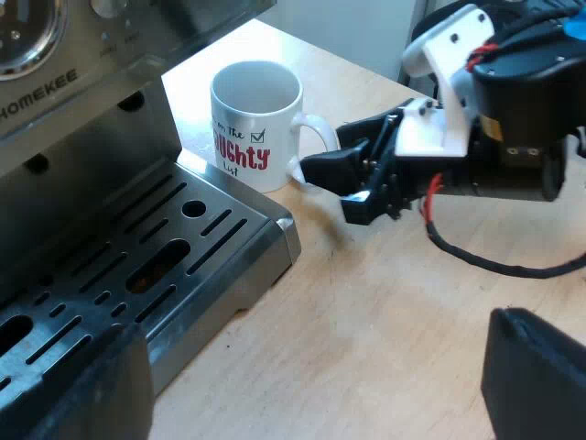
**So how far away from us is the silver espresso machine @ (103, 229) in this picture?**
Roughly 41.5 cm

